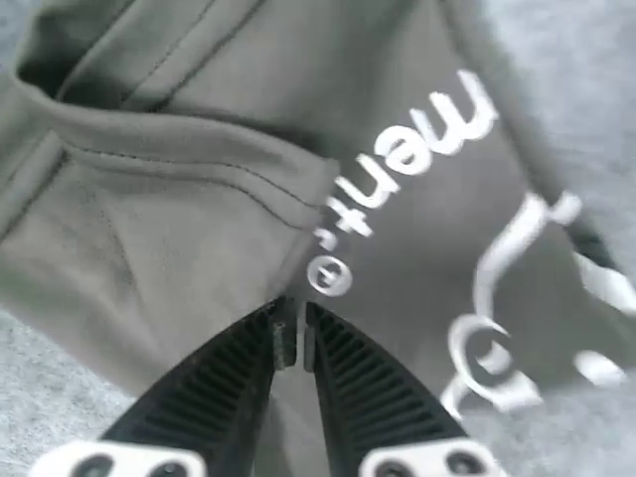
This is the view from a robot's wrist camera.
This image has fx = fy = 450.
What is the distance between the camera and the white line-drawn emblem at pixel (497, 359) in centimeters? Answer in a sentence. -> It's roughly 16.2 centimetres from the lens.
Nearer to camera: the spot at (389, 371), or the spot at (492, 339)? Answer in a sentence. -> The spot at (389, 371) sits closer.
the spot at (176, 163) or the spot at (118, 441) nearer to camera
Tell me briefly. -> The spot at (118, 441), it seems.
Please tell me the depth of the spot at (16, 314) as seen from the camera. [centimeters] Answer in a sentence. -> I'd say 15.8 centimetres.
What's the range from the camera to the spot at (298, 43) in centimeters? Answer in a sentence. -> I'd say 12.5 centimetres.
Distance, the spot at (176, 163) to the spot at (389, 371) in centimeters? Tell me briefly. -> About 8.5 centimetres, straight-line.
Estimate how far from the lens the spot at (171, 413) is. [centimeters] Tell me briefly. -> 8.5 centimetres or so.
